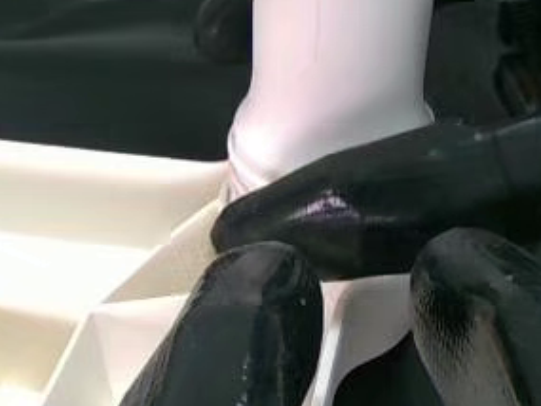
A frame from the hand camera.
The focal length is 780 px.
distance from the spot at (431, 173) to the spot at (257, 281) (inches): 2
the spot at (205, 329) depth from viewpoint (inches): 3
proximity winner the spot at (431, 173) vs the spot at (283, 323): spot at (283, 323)
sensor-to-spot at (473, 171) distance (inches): 5
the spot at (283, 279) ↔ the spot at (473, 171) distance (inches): 2
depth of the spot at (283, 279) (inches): 3
